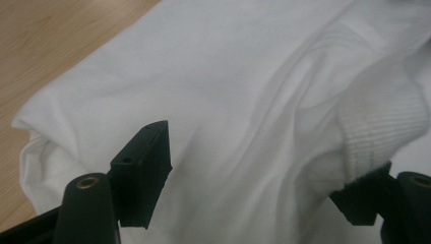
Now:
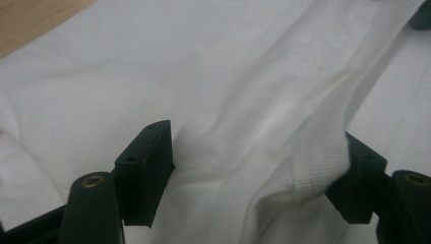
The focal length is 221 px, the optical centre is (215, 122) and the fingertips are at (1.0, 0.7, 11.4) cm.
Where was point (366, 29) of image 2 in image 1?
[402, 28]
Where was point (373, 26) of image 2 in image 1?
[411, 25]
